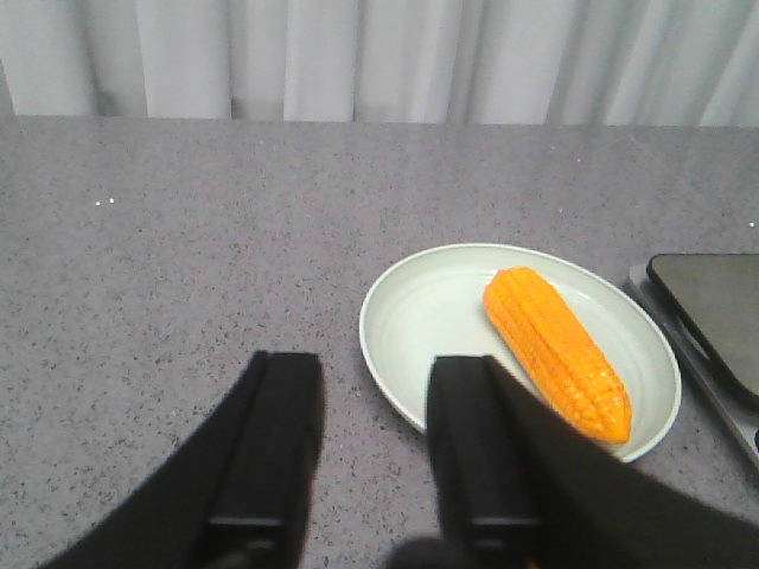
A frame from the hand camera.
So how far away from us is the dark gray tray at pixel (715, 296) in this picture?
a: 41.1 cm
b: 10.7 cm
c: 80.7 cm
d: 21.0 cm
a

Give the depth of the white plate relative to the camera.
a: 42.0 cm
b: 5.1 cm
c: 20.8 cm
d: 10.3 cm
a

